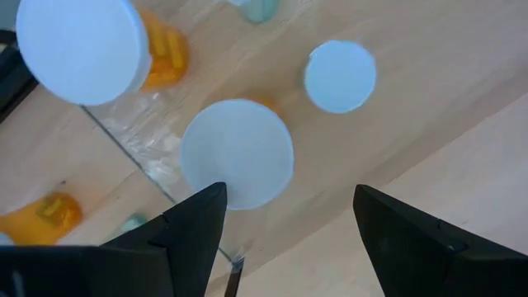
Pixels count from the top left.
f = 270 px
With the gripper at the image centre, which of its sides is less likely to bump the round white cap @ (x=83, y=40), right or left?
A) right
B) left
A) right
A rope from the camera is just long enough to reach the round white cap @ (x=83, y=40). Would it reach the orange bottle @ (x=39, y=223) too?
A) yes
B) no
B) no
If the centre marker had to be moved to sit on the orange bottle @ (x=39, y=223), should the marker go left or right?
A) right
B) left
B) left
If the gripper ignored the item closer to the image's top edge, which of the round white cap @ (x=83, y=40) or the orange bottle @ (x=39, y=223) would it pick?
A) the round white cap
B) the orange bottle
B) the orange bottle
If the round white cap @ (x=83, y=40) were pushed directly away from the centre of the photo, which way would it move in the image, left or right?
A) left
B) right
A) left
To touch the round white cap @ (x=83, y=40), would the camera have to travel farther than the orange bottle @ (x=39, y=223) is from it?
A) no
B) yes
A) no
